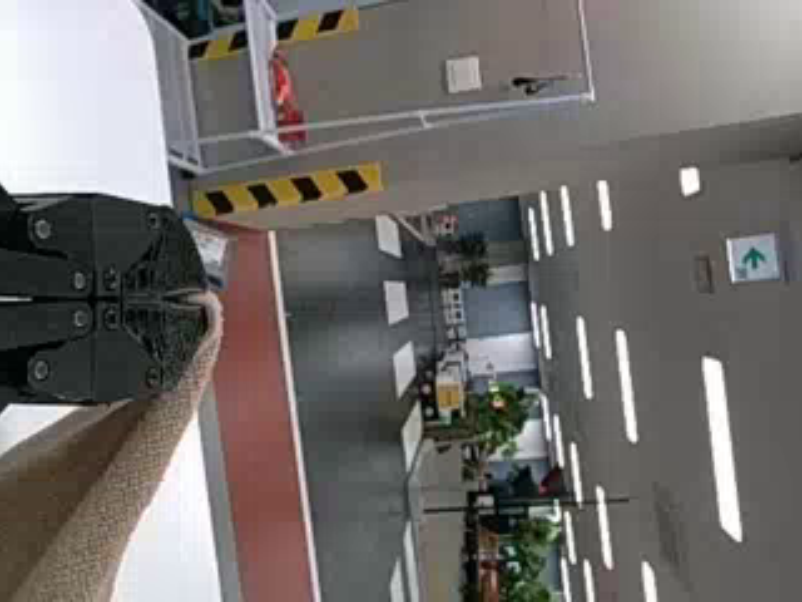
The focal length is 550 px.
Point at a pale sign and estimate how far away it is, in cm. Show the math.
Position in the image: (755, 259)
Opposite edges: (729, 261), (777, 256)
Span in the image = √((777 - 729)² + (261 - 256)²) = 48 px
Actual span ≈ 22.9 cm
Distance = focal length × actual span / span in the image = 550 × 22.9 / 48 = 262.4 cm
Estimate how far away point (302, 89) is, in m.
2.150
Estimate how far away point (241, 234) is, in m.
2.761
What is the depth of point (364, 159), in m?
2.113
